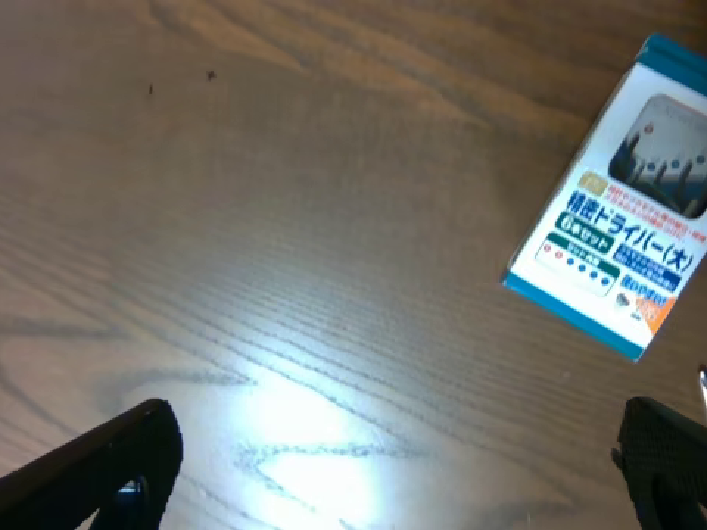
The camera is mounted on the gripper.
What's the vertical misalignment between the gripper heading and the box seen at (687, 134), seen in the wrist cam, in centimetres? Up: 3.3 cm.
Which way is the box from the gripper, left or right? Right.
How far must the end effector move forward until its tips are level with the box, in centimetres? Approximately 15.9 cm.
